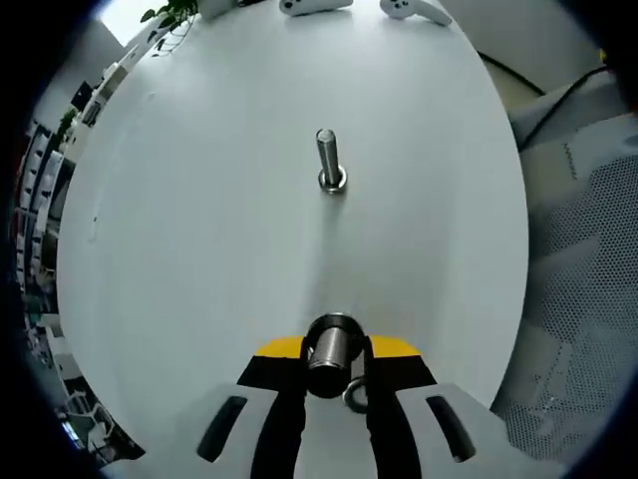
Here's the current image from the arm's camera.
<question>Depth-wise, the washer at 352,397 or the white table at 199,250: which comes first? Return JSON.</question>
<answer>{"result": "washer"}</answer>
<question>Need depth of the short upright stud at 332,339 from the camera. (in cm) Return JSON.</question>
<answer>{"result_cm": 10.6}</answer>
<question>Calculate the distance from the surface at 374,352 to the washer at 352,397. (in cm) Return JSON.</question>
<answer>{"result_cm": 8.4}</answer>
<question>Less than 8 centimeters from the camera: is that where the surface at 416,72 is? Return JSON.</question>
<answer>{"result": false}</answer>
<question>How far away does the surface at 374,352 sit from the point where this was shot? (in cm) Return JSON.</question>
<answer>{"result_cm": 8.4}</answer>
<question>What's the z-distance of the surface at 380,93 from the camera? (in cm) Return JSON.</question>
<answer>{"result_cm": 16.3}</answer>
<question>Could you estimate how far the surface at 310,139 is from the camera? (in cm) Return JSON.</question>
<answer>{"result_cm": 16.0}</answer>
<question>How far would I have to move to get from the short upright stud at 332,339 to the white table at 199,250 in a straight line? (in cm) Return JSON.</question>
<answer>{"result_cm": 13.2}</answer>
